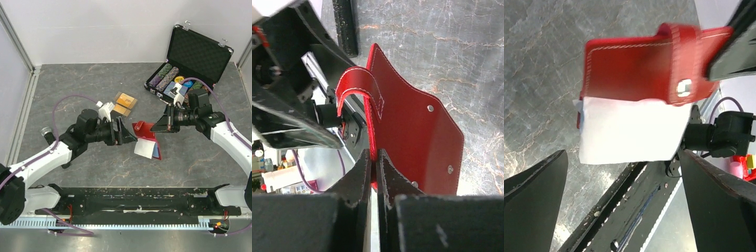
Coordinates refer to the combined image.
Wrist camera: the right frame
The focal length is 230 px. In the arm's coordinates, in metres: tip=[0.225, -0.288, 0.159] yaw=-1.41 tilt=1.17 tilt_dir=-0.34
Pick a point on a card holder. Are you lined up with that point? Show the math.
Card holder: at (632, 68)
Going straight down, the gripper lands at: (522, 149)
Gap right in the picture ~ -0.011 m, after correcting for the viewing angle (in raw pixels, the point is right of the landing spot)
Gap up in the picture ~ 0.052 m
Picture right, in the arm's axes = (cos(yaw), sin(yaw)) = (cos(-1.41), sin(-1.41)) = (0.160, -0.987)
Picture up, in the arm's axes = (-sin(yaw), cos(yaw)) = (0.987, 0.160)
Move = gap right * picture right + gap up * picture up = -0.011 * (0.160, -0.987) + 0.052 * (0.987, 0.160) = (0.050, 0.019) m
New position = tip + move = (0.225, -0.288) + (0.050, 0.019) = (0.275, -0.269) m
Distance to move = sqrt(0.050**2 + 0.019**2) = 0.053 m
Lined up (within 0.02 m)? 0.053 >= 0.02, so no
